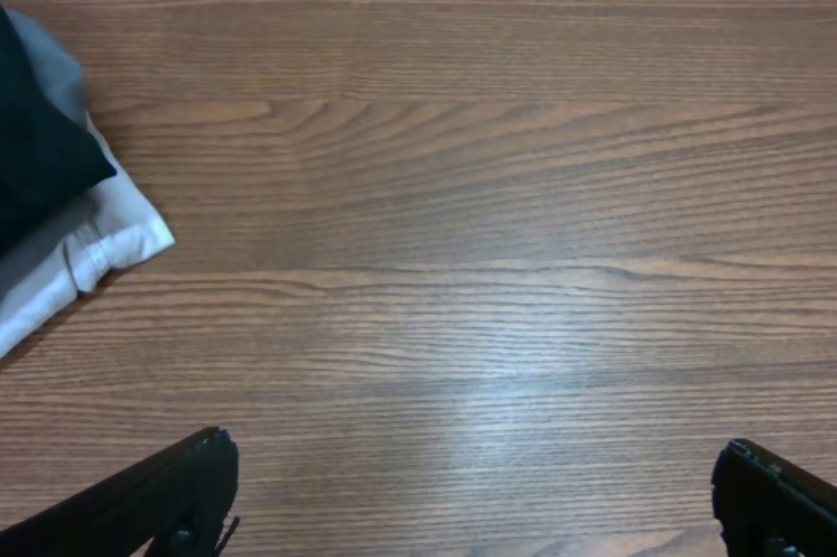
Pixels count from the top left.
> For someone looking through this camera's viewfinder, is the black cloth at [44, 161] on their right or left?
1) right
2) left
2) left
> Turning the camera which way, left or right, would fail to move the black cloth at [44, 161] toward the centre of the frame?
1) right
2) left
1) right
